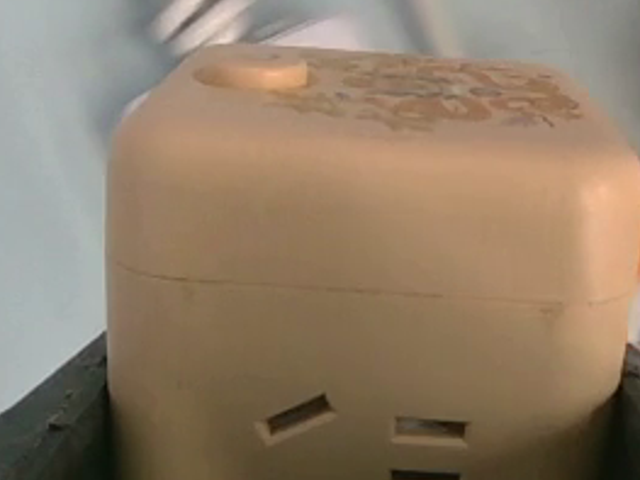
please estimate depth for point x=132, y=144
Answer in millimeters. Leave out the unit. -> 106
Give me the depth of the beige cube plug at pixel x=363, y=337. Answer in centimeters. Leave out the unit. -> 10.6
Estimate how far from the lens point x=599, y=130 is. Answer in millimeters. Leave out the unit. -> 111
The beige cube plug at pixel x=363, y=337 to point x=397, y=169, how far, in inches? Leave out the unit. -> 0.7
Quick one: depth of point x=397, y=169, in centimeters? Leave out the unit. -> 10.1
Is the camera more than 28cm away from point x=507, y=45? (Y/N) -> Y.
